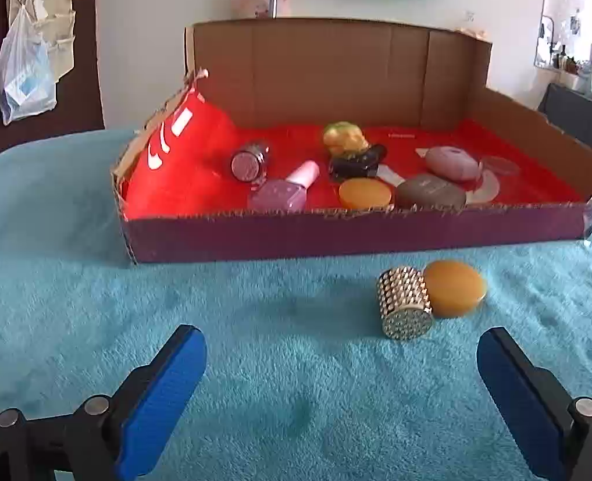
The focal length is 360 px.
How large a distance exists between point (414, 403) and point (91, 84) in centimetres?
144.4

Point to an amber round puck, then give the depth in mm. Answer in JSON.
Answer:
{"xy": [454, 289], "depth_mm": 175}

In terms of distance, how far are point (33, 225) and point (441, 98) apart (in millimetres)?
475

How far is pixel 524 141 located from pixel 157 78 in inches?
49.96

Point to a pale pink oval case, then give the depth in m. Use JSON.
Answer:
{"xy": [452, 163], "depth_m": 0.297}

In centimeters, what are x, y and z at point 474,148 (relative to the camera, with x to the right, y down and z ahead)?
(21.4, -11.2, 38.6)

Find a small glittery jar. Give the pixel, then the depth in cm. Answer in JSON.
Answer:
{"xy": [249, 163], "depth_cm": 29.0}

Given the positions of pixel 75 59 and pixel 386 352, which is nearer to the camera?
pixel 386 352

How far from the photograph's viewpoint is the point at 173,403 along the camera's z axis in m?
0.09

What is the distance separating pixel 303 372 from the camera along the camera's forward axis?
0.507 ft

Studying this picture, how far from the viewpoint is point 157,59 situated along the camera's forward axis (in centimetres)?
114.0

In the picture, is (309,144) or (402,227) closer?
(402,227)

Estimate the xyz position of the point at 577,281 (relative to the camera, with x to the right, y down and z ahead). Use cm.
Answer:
(19.7, 3.1, 19.5)

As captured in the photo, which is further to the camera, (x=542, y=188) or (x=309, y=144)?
(x=309, y=144)

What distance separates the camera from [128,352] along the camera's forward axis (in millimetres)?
160

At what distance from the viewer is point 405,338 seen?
16.8cm

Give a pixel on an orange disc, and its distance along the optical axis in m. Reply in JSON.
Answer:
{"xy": [366, 192], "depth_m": 0.249}

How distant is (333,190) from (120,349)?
0.20 metres

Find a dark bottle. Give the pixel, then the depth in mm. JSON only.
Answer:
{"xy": [356, 163], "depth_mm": 281}

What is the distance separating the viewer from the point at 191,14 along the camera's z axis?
1.05 meters

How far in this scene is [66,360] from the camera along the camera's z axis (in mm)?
150

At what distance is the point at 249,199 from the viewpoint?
0.24 meters

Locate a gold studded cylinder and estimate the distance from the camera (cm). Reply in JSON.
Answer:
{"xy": [405, 303], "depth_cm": 15.9}
